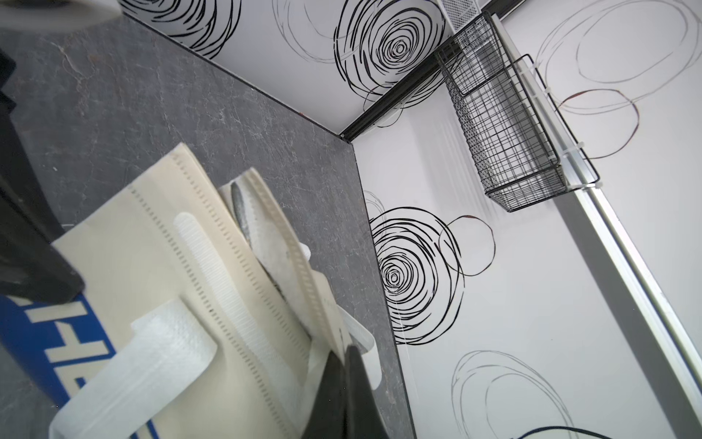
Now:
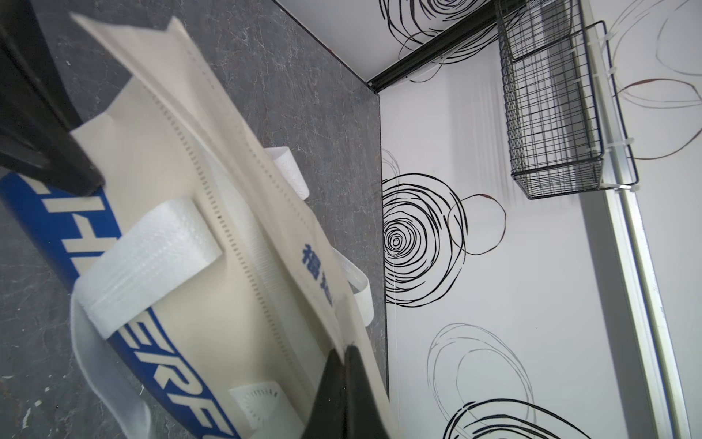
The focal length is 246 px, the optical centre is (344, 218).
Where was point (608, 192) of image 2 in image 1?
[577, 193]
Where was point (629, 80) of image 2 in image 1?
[564, 95]
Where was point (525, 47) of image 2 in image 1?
[469, 84]
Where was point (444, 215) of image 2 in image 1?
[435, 242]
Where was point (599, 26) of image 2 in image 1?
[526, 58]
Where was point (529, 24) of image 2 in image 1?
[468, 66]
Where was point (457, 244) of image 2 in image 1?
[454, 268]
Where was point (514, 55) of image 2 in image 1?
[463, 91]
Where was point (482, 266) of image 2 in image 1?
[483, 285]
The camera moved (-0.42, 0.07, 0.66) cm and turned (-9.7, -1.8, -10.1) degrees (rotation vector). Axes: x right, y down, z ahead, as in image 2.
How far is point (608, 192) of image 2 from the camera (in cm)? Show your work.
In image 1: (577, 193)
Lens distortion: small
Corrected for the turn = (577, 193) rotated by (9.7, 1.8, 10.1) degrees = (601, 193)
Shift in x = 601 - 608 = -7 px, too small to triangulate
Depth ≈ 36.7 cm
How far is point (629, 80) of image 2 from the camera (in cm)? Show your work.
In image 1: (564, 95)
Lens distortion: small, but non-square pixels can throw off triangulation
Depth ≈ 40.0 cm
